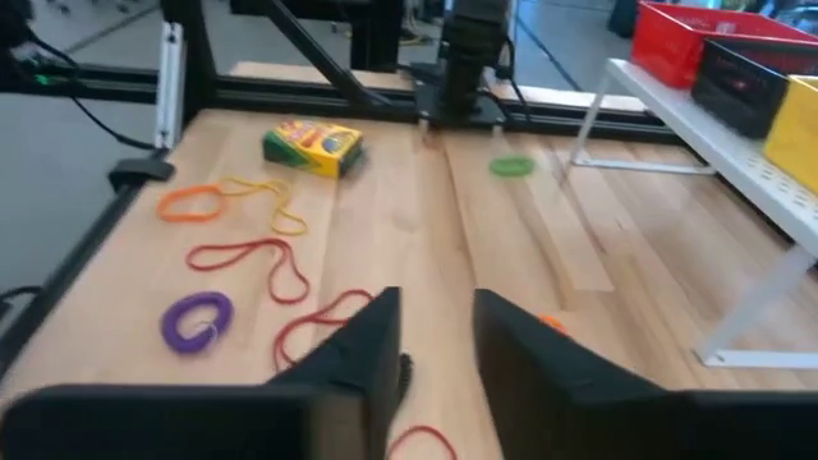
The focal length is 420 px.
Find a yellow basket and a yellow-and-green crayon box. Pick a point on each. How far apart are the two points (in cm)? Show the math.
Yellow basket: pixel (790, 152), depth ≈ 30.0 cm
Yellow-and-green crayon box: pixel (320, 147), depth ≈ 47.3 cm
Difference across the image ≈ 38.1 cm
Depth difference = 47.3 - 30.0 = 17.3 cm
Distance = sqrt(difference across the image^2 + depth difference^2) = sqrt(38.1^2 + 17.3^2) = 41.8 cm
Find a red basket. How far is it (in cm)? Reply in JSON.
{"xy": [674, 27], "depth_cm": 41.6}
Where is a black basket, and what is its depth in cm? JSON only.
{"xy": [745, 68], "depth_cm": 33.9}
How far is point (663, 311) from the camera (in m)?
0.376
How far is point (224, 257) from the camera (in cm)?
36.7
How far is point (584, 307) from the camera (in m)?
0.369
